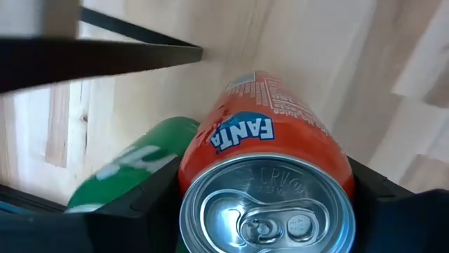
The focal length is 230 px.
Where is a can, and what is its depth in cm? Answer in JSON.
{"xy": [265, 175], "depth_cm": 6.2}
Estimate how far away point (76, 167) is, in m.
0.236
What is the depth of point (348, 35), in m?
0.165
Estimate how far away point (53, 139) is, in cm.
22.8
